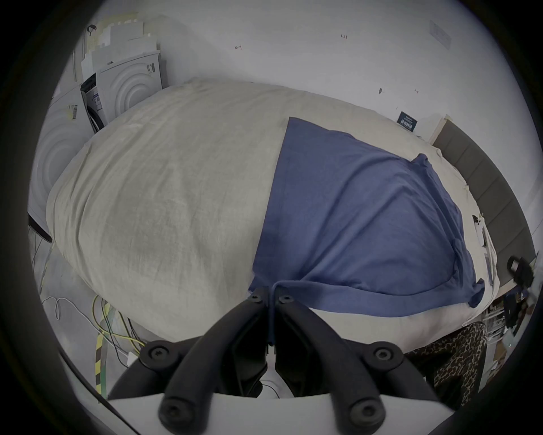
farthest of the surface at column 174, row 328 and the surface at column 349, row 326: the surface at column 349, row 326
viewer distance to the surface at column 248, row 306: 3.2 inches
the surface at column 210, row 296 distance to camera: 5.9 inches
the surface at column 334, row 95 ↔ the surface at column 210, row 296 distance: 47.7 inches
